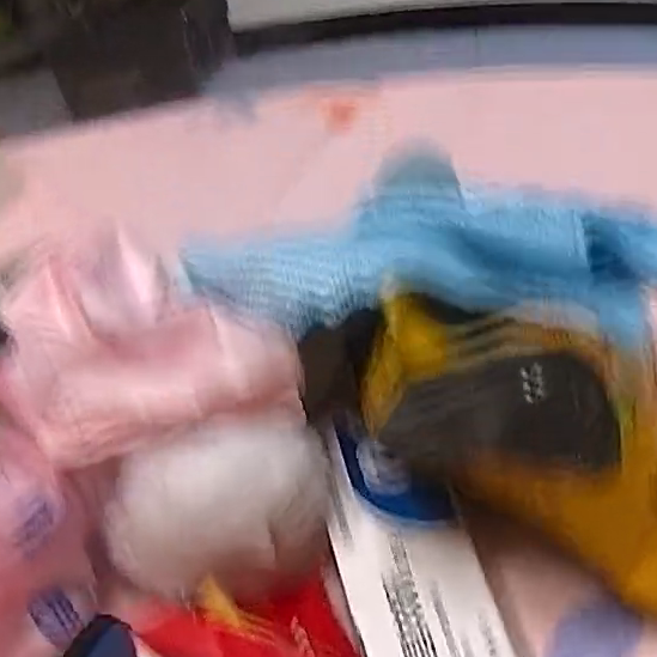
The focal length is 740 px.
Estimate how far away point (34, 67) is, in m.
2.190
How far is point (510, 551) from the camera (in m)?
0.241
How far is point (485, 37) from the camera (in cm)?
168.2
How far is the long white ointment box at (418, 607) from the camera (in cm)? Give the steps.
True size ≈ 4.1 cm
Edge pixels: (354, 628), (489, 585)
Size in pixels = √((489 - 354)² + (628 - 585)²) = 142 px
Depth = focal length × true size / size in pixels = 740 × 4.1 / 142 = 21.4 cm
